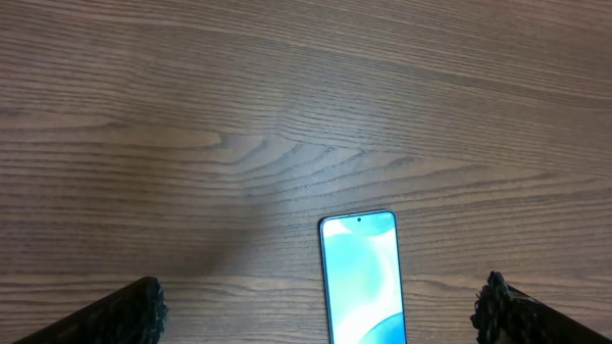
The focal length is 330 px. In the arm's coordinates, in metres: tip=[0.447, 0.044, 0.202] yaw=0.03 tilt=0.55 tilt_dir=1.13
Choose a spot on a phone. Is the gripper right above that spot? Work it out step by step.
Phone: at (359, 238)
Where the gripper would land: (262, 222)
Offset right in the picture ≈ 0.089 m
Offset up in the picture ≈ -0.015 m
Picture right, in the arm's axes = (cos(yaw), sin(yaw)) = (cos(0.03), sin(0.03)) = (1.000, 0.030)
Picture up, in the arm's axes = (-sin(yaw), cos(yaw)) = (-0.030, 1.000)
Move = offset right × picture right + offset up × picture up = 0.089 × (1.000, 0.030) + (-0.015) × (-0.030, 1.000) = (0.089, -0.012) m
Target = tip + move = (0.447, 0.044) + (0.089, -0.012) = (0.536, 0.032) m
Distance to move = √(0.089² + (-0.012)²) = 0.090 m
Lined up (within 0.02 m)? 0.090 ≥ 0.02, so no
